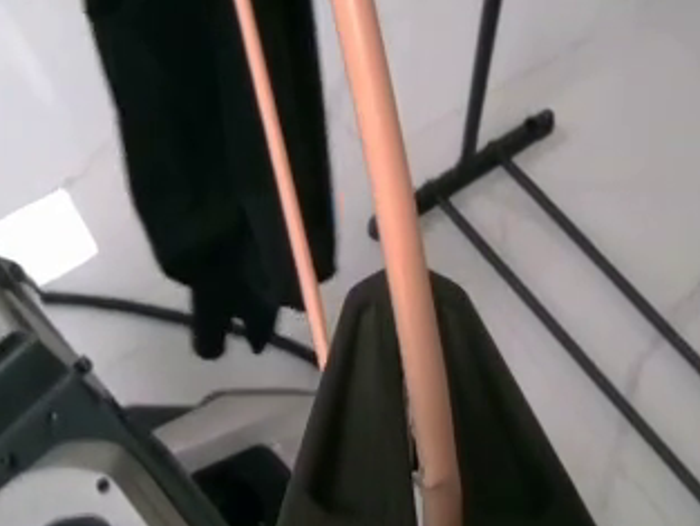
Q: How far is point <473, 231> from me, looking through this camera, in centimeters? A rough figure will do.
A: Along the camera's viewing axis, point <473, 231> is 127 cm out.
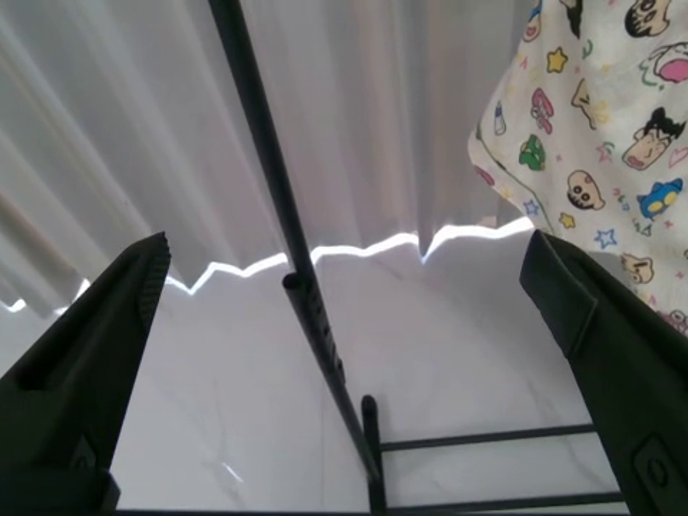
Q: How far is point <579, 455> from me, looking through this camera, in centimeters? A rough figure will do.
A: Along the camera's viewing axis, point <579, 455> is 104 cm out.
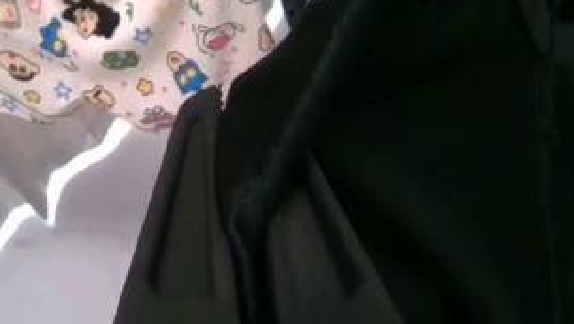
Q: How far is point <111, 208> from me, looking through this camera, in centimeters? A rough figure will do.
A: Along the camera's viewing axis, point <111, 208> is 149 cm out.
